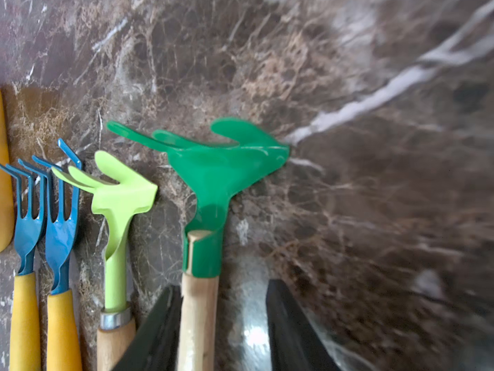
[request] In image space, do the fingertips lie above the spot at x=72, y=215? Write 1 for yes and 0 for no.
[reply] 0
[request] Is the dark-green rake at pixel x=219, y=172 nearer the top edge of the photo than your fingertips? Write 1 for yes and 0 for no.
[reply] 1
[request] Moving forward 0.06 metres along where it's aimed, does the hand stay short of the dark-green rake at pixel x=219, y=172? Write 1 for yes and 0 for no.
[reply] 0
